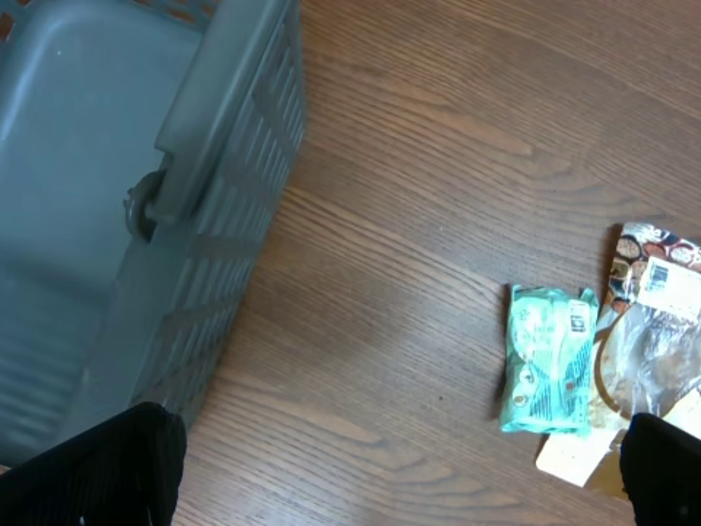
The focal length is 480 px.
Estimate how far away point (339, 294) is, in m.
0.407
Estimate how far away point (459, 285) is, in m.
0.411
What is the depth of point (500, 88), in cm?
41.5
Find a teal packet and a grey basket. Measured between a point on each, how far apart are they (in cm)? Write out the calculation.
Teal packet: at (552, 316), depth ≈ 38.9 cm
Grey basket: at (95, 92), depth ≈ 38.1 cm
Difference across the image ≈ 41.4 cm
Depth difference = 38.9 - 38.1 = 0.8 cm
Distance = sqrt(difference across the image^2 + depth difference^2) = sqrt(41.4^2 + 0.8^2) = 41.4 cm
